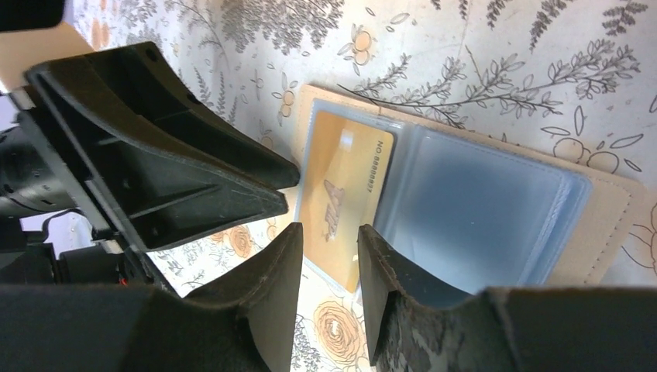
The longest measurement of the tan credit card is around 0.085 metres.
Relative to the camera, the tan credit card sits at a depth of 0.172 metres.
